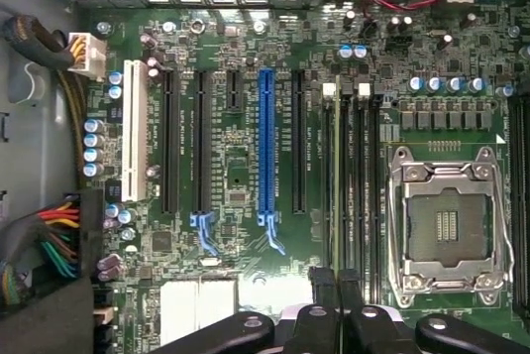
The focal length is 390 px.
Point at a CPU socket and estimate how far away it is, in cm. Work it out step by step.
Position in the image: (448, 235)
Endpoints: (448, 161), (451, 291)
Size in pixels = √((451 - 448)² + (291 - 161)²) = 130 px
True size ≈ 8.3 cm
Depth = focal length × true size / size in pixels = 390 × 8.3 / 130 = 24.9 cm
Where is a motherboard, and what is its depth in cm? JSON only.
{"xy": [269, 145], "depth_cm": 24.4}
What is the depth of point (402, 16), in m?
0.257
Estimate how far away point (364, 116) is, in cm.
25.1
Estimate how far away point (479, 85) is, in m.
0.252
